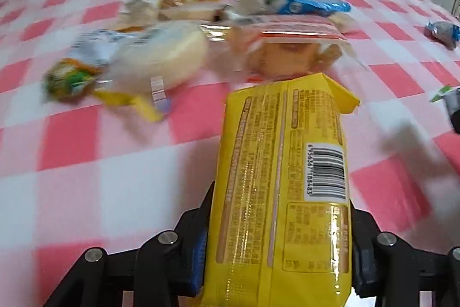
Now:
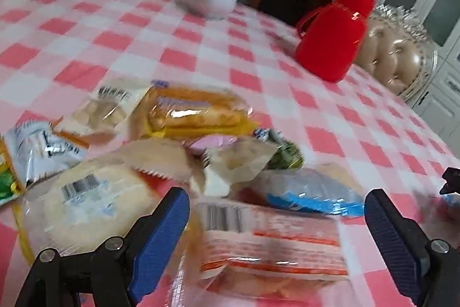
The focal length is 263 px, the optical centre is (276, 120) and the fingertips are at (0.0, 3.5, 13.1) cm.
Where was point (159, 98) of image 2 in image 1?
out of view
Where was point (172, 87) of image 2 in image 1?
out of view
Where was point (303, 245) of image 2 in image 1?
[307, 24]
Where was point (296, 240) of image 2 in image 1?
[302, 22]
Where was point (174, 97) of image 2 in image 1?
out of view
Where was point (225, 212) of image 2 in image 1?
[250, 19]
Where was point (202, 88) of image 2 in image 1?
out of view
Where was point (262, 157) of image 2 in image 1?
out of view
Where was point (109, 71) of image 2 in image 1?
[121, 2]
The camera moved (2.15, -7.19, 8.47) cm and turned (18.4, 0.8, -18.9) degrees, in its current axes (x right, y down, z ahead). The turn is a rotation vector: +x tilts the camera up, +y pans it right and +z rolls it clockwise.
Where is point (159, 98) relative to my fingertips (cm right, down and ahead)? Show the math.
In image 1: out of view, so can't triangulate
Depth: about 21.3 cm
Right of the camera: about -10.2 cm
Down from the camera: about -1.9 cm
From the fingertips = (right, down, depth) - fingertips = (-10.2, -1.9, 21.3) - (0.0, 3.5, 13.1) = (-10.2, -5.4, 8.2) cm
Between the fingers? no
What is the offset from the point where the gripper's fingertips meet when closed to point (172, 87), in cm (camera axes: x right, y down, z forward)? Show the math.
In image 1: out of view, so can't triangulate
Depth: about 23.6 cm
Right of the camera: about -9.8 cm
Down from the camera: about -3.1 cm
From the fingertips = (right, down, depth) - fingertips = (-9.8, -3.1, 23.6) - (0.0, 3.5, 13.1) = (-9.8, -6.6, 10.5) cm
Between the fingers? no
